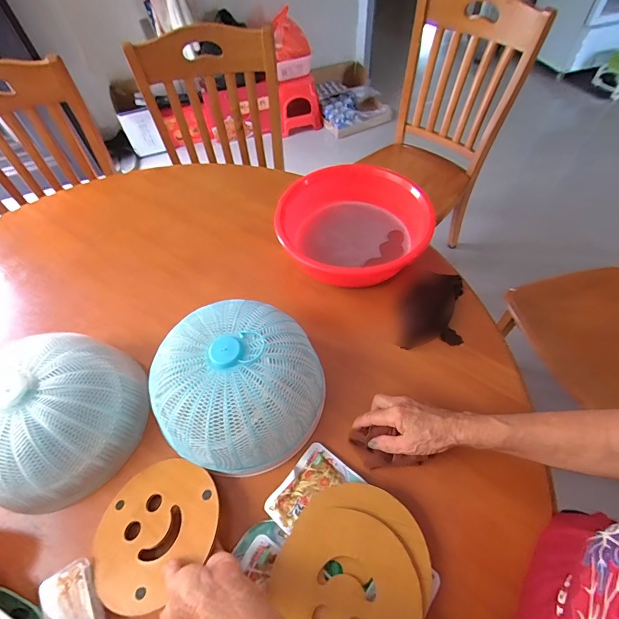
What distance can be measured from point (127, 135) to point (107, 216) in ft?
4.979

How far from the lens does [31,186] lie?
112.0 cm

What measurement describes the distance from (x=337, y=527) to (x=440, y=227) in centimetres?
137.9

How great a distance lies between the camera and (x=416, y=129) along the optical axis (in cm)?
132.3

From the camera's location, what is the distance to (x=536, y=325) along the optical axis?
0.977m

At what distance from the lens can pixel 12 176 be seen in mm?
1089

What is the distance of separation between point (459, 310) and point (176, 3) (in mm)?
1986

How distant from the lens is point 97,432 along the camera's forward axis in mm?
467

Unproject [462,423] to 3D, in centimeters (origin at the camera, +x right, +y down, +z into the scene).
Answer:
(18.1, 13.5, 42.3)

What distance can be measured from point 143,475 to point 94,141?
1.027m

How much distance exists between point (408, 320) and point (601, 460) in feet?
0.991

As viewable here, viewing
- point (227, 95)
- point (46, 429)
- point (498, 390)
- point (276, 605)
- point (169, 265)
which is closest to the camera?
point (276, 605)

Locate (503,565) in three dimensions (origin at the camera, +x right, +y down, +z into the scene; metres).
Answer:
(0.231, 0.306, 0.429)

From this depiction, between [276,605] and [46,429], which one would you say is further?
[46,429]

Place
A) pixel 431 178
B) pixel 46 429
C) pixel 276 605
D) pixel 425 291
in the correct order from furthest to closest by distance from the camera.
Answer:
1. pixel 431 178
2. pixel 425 291
3. pixel 46 429
4. pixel 276 605

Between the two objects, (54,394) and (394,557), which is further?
(54,394)

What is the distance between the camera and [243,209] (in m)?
0.784

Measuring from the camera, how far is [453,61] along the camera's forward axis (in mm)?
1197

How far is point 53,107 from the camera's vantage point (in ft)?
3.236

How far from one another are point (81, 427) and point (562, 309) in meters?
1.139

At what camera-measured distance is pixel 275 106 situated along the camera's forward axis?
109.3 cm

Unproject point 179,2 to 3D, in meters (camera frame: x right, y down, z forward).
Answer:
(-0.608, -1.440, 1.684)

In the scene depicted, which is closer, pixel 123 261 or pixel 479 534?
pixel 479 534
